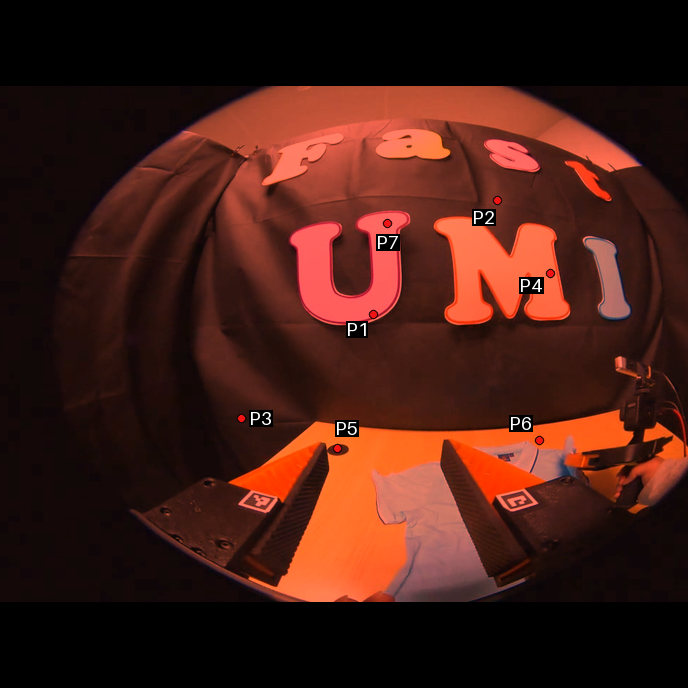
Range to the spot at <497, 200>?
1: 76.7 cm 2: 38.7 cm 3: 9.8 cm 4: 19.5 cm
2
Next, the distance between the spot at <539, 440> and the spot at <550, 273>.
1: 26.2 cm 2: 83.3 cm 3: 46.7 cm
3
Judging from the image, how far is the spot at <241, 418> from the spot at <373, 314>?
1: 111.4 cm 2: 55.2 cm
2
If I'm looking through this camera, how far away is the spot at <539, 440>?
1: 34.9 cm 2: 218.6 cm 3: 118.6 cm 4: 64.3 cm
1
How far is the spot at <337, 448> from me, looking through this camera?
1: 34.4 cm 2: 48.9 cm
2
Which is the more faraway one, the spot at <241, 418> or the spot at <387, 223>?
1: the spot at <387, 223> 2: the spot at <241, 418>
2
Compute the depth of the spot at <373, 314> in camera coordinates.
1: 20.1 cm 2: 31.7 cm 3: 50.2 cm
3
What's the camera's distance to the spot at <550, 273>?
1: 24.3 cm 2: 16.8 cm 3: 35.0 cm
3
